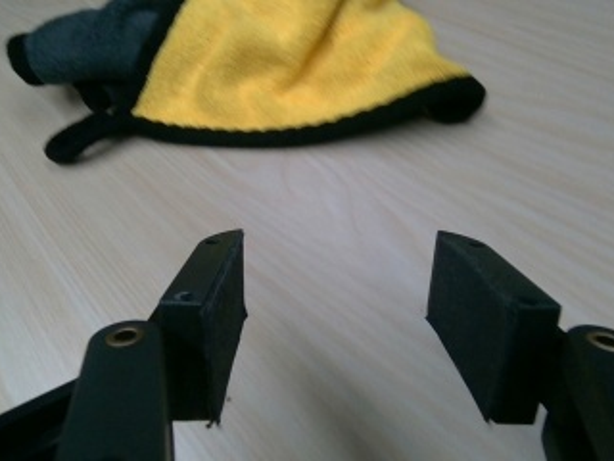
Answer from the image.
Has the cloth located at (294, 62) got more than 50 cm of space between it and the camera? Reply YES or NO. NO
